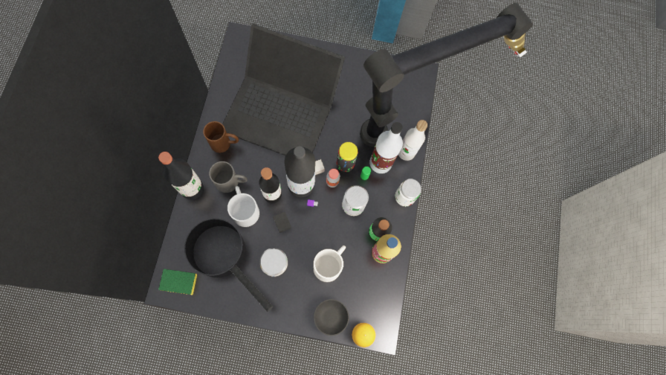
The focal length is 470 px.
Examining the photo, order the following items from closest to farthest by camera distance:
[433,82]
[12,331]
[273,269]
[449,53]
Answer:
[449,53] → [273,269] → [433,82] → [12,331]

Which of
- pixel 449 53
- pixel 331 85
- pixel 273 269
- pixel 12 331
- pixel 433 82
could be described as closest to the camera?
pixel 449 53

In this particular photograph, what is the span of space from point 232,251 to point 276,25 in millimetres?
1505

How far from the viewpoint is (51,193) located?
120.3 centimetres

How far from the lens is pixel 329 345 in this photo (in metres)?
2.08

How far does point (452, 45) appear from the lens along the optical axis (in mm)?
1225

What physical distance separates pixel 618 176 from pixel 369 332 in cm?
126.8

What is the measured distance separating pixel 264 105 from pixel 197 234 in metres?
0.49

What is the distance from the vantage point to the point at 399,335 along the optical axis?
2.11m

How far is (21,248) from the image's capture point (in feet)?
3.70

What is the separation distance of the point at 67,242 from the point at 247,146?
0.60m

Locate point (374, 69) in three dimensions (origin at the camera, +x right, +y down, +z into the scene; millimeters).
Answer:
(100, -286, 1133)

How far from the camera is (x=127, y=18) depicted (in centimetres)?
140.4

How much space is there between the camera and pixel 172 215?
149.2 cm

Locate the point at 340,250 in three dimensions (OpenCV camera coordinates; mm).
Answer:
(21, 187, 1391)

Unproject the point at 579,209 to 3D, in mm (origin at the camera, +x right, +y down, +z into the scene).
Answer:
(1132, 101, 2143)

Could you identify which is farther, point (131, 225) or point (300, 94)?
point (131, 225)

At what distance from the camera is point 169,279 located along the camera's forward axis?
4.628 feet

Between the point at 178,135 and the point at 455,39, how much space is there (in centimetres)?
128.2

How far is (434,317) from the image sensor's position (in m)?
2.14

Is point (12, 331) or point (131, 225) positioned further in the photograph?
point (12, 331)

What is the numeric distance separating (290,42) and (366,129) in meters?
0.38

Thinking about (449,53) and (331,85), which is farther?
(331,85)
